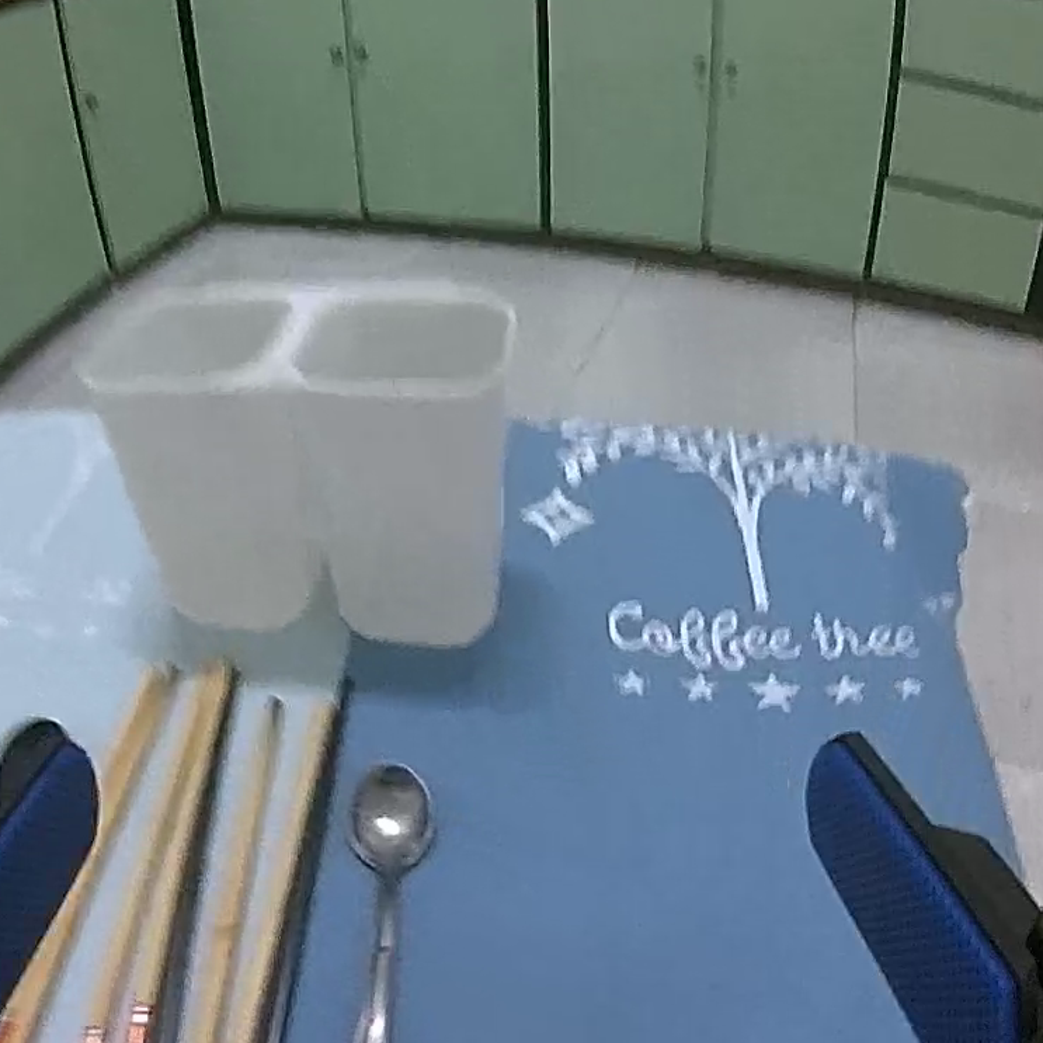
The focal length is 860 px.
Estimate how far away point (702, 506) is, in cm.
39.7
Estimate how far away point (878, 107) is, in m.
1.42
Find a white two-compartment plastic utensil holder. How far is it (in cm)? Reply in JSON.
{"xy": [291, 434], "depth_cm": 28.5}
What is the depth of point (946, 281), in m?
1.57
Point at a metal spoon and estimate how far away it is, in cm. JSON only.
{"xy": [392, 827], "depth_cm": 26.9}
